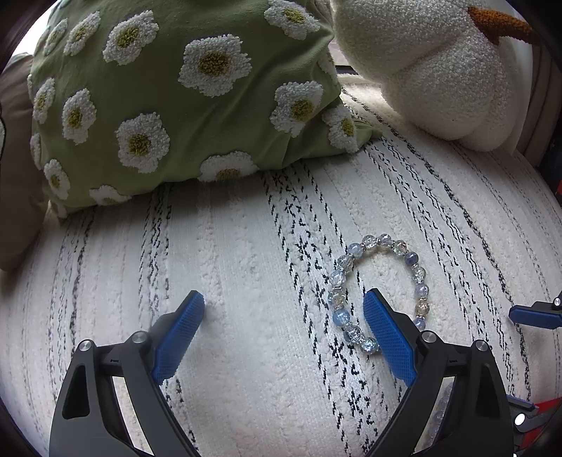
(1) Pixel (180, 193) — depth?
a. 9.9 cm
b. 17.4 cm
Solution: b. 17.4 cm
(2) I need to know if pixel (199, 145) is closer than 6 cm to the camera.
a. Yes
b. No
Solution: b. No
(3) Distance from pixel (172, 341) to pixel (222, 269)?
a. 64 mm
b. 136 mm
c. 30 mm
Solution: a. 64 mm
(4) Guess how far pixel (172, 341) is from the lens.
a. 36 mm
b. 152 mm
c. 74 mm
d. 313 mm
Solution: c. 74 mm
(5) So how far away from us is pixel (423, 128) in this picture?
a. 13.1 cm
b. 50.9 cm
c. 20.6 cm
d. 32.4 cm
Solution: c. 20.6 cm
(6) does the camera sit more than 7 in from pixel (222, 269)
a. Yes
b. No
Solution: b. No
